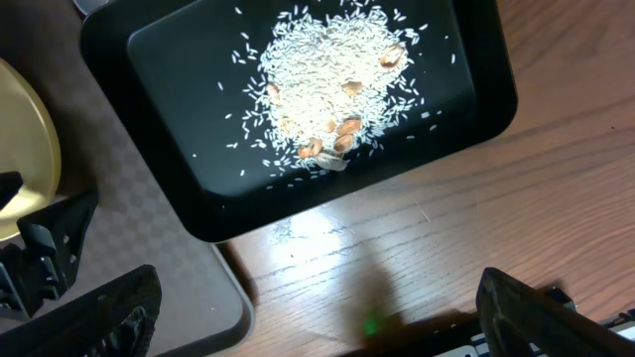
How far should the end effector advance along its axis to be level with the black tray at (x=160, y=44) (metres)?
0.20 m.
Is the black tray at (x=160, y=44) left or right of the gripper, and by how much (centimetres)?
12 cm to the left.
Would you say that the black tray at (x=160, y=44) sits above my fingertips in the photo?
Yes.
